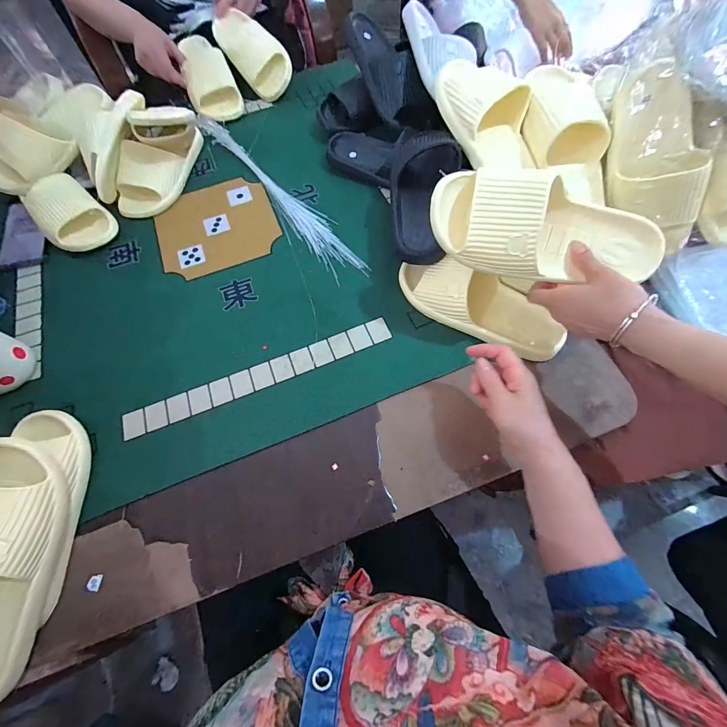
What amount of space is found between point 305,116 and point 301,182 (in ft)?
0.761

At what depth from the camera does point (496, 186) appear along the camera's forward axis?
337 millimetres

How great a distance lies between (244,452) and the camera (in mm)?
434

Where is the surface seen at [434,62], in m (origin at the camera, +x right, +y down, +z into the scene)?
(0.119, -0.508, 0.547)

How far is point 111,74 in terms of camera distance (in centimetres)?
90.8

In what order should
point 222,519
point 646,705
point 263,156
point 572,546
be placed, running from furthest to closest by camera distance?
point 263,156 > point 222,519 > point 572,546 > point 646,705

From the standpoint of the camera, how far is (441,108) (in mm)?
489

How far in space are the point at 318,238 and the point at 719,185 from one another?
0.580 metres

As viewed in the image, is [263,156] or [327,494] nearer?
[327,494]

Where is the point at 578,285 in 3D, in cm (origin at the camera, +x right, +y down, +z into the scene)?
(23.2, -8.4, 35.1)

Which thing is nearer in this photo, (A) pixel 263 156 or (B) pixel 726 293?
(B) pixel 726 293

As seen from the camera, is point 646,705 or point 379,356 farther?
point 379,356

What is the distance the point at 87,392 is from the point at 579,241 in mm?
690

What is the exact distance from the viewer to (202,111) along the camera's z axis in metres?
0.734

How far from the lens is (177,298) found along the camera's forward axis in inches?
21.99

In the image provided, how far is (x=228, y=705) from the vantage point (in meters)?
0.221

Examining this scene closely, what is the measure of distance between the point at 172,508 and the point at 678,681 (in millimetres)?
486

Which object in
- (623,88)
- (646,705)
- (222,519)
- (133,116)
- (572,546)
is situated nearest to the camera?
(646,705)

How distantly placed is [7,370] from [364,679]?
0.601 meters

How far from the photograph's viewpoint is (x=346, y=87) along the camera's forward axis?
671mm

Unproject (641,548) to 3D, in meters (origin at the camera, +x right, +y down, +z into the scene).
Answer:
(0.723, 0.481, 0.841)

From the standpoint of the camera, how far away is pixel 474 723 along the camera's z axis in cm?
17.4

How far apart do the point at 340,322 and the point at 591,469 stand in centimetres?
39.4
